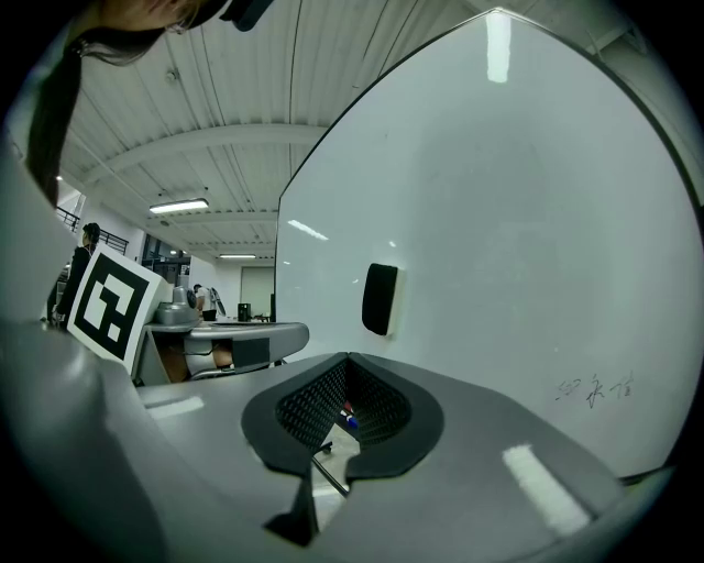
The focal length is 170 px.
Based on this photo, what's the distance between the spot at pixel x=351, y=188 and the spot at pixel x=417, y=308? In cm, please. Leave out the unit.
30
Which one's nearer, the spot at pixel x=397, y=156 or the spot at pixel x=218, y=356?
spot at pixel x=218, y=356
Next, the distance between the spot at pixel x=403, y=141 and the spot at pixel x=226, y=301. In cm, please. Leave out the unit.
522
